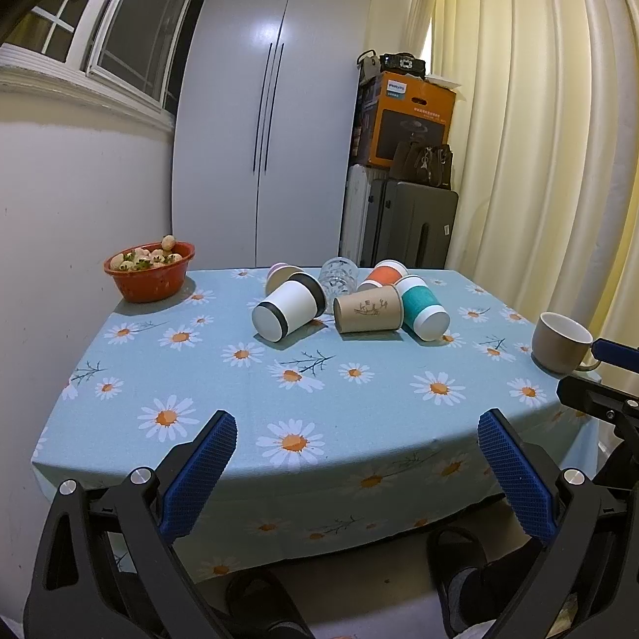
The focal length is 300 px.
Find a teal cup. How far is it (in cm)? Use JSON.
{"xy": [421, 305], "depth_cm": 43.4}
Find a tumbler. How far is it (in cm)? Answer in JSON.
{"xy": [338, 275], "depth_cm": 47.4}
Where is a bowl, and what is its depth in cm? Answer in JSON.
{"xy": [149, 275], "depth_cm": 39.6}
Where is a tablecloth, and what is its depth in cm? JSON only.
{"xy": [308, 392], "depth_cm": 32.0}
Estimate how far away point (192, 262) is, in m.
1.57
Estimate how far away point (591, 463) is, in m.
0.37
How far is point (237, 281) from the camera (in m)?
0.57
